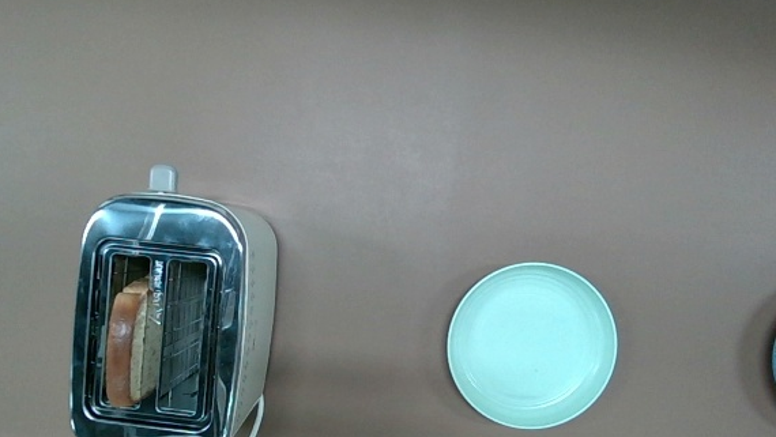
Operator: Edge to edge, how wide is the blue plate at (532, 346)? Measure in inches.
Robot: 7.8
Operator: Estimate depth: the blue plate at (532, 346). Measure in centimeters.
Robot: 63.5
